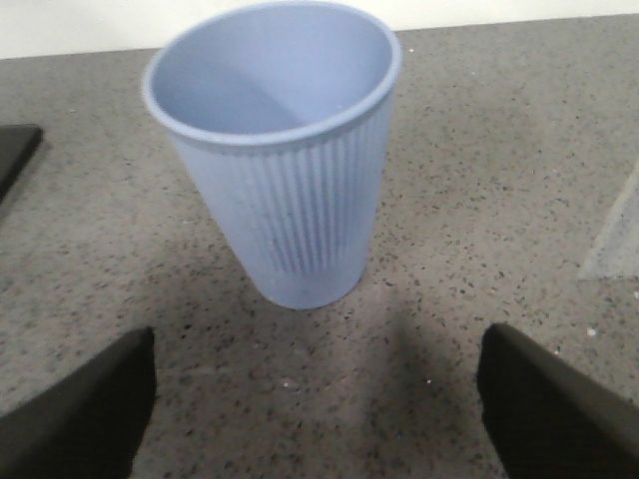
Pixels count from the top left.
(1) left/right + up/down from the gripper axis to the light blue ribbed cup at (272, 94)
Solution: 2.0 cm left, 5.2 cm up
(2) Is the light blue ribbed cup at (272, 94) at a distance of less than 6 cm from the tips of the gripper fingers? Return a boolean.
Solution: False
